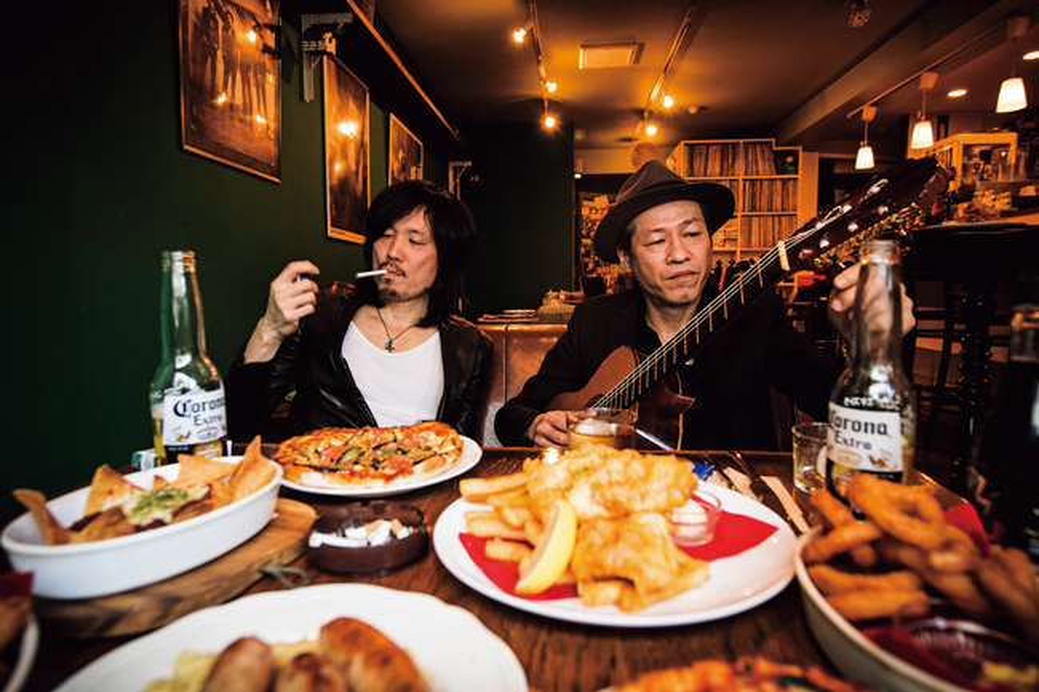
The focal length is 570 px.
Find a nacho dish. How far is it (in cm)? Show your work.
Position in the image: (155, 499)
Endpoints: (37, 524), (274, 470)
Span in the image = √((274 − 37)² + (524 − 470)²) = 243 px
Actual span ≈ 21.1 cm
Depth = focal length × actual span ÷ span in the image = 570 × 21.1 ÷ 243 = 49.5 cm
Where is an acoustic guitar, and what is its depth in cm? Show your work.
Position in the image: (750, 286)
Endpoints: (549, 408), (935, 162)
Span in the image = √((935 − 549)² + (408 − 162)²) = 458 px
Actual span ≈ 79.0 cm
Depth = focal length × actual span ÷ span in the image = 570 × 79.0 ÷ 458 = 98.3 cm
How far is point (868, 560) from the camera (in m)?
0.41
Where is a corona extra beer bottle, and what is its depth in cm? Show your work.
Position in the image: (871, 381)
Endpoints: (843, 496), (884, 240)
Span in the image = √((884 − 843)² + (496 − 240)²) = 259 px
Actual span ≈ 23.4 cm
Depth = focal length × actual span ÷ span in the image = 570 × 23.4 ÷ 259 = 51.5 cm
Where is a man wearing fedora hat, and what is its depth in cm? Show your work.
Position in the image: (664, 307)
Endpoints: (574, 314), (907, 330)
Span in the image = √((907 − 574)² + (330 − 314)²) = 333 px
Actual span ≈ 70.3 cm
Depth = focal length × actual span ÷ span in the image = 570 × 70.3 ÷ 333 = 120.3 cm
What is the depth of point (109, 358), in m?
1.07
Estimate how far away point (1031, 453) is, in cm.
41.6
